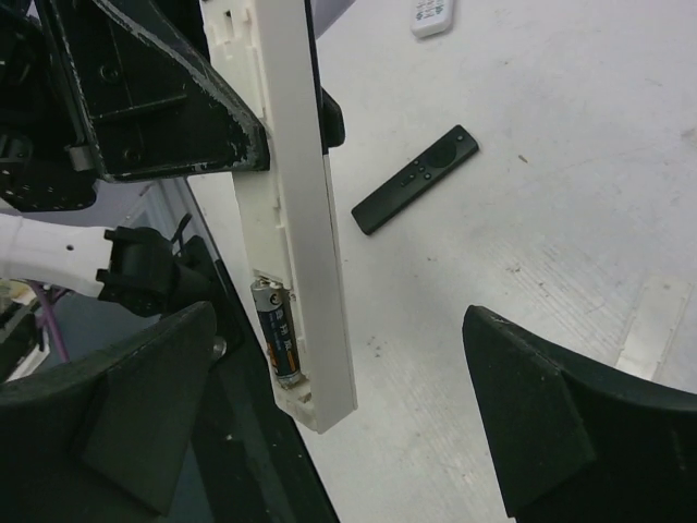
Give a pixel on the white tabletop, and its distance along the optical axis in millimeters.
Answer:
(566,131), 400 millimeters

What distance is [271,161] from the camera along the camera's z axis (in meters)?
0.13

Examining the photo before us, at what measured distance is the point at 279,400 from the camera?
0.557ft

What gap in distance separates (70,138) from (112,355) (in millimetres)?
215

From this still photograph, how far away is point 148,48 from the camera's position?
142 mm

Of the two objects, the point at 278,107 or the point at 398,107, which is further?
the point at 398,107

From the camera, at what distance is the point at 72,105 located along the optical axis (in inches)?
6.53

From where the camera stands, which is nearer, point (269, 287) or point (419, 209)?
point (269, 287)

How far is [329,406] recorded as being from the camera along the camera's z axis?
160 mm

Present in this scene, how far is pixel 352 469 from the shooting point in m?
0.40

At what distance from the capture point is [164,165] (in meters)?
0.15

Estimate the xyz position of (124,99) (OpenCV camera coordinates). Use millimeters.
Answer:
(-83, -60, 159)

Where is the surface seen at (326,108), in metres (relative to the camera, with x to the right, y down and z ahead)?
(-0.006, -0.048, 0.135)

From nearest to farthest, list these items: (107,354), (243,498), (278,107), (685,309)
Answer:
(107,354), (278,107), (685,309), (243,498)

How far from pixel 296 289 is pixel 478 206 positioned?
0.32m

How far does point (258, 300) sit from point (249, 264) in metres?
0.01

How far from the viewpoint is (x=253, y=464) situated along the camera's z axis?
45.0cm

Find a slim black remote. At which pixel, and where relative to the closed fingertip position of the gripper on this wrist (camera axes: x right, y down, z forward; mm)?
(415,180), offset (76, -103, 306)
